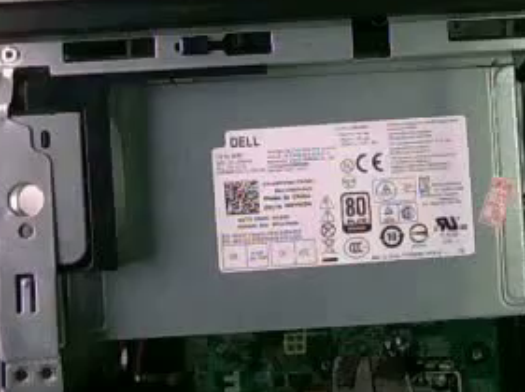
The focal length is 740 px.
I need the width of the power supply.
7.6 cm
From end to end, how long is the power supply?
11.2 cm
